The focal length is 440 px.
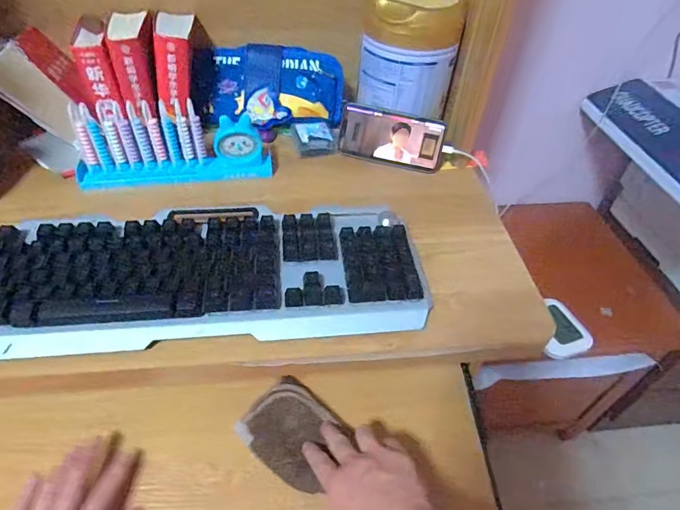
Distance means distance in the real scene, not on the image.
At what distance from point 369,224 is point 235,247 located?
0.148 metres

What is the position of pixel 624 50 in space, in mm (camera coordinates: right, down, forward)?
(517, -372, 807)

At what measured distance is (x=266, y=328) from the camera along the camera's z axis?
421mm

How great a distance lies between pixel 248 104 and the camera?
64.2 centimetres

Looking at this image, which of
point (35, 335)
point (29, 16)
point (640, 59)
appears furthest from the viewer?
point (640, 59)

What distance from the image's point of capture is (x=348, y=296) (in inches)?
17.37

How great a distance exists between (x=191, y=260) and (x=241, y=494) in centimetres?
25.9

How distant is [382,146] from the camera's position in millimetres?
630

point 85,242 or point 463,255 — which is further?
point 463,255

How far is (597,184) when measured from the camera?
1.004 meters

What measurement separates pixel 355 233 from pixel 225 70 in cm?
34.4

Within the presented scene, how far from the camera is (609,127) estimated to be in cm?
77.3

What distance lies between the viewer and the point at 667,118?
731mm

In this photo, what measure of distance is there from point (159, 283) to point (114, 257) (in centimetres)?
5.9

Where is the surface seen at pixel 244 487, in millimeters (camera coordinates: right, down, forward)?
(-104, 253, 483)

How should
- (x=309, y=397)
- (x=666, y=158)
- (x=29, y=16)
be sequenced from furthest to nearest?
(x=666, y=158), (x=29, y=16), (x=309, y=397)

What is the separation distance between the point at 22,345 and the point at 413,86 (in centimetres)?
52.7

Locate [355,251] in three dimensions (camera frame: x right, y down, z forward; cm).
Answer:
(1.7, -0.3, 47.2)

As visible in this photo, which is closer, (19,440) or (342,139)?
(19,440)

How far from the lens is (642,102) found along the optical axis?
0.768 m

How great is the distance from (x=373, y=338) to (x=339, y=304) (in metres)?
0.047

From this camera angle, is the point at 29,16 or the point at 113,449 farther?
the point at 29,16

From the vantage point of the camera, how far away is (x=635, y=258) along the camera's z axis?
877 millimetres
